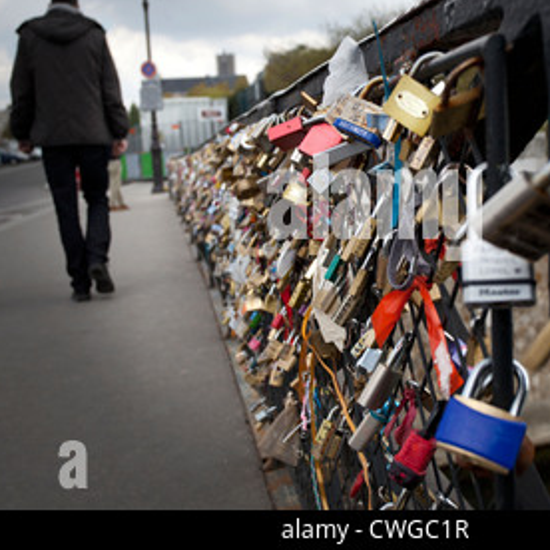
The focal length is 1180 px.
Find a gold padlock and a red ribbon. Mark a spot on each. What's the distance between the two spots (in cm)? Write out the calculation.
Gold padlock: at (459, 100), depth ≈ 64.7 cm
Red ribbon: at (433, 323), depth ≈ 72.2 cm
Gap across the image ≈ 12.9 cm
Depth gap = 72.2 − 64.7 = 7.5 cm
Distance = √(gap across the image² + depth gap²) = √(12.9² + 7.5²) = 14.9 cm
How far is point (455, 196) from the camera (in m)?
0.699
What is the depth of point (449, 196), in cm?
70.2
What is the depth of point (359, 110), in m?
0.815
